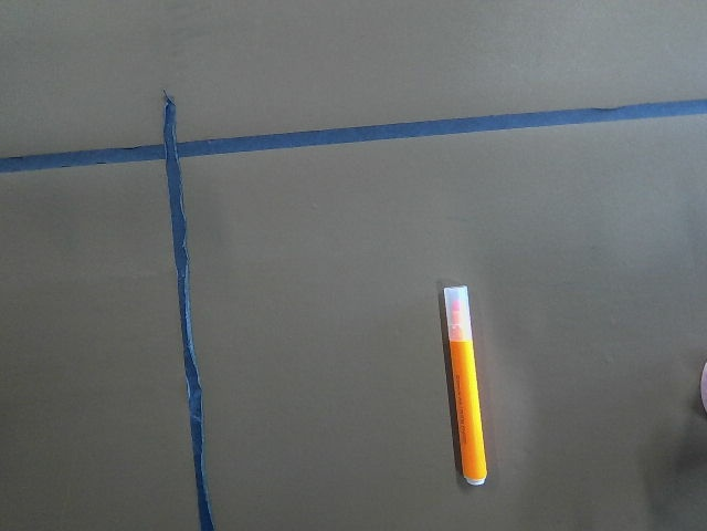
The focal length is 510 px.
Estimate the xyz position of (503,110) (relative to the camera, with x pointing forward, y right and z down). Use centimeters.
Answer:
(35.4, 10.3, -10.9)

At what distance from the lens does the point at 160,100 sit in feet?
1.135

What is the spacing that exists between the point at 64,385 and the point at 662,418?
412 millimetres

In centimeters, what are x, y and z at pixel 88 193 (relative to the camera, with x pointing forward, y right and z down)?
(34.5, -17.8, -5.1)

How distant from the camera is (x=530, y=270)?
356 millimetres

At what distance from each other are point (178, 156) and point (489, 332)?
0.800ft

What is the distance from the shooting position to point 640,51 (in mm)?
357

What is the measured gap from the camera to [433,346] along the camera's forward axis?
35.4 centimetres

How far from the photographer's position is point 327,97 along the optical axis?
350 mm

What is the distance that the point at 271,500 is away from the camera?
350 millimetres

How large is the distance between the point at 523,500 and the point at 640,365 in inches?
4.90

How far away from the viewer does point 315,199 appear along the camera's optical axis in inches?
13.80

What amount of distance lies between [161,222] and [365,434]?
7.84 inches

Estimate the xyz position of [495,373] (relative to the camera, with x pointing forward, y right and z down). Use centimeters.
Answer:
(35.6, 9.8, 7.2)

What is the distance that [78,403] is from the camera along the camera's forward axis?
345 mm

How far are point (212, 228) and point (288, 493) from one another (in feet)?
0.616

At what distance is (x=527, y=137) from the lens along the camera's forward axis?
35.5cm

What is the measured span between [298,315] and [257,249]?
0.053 metres
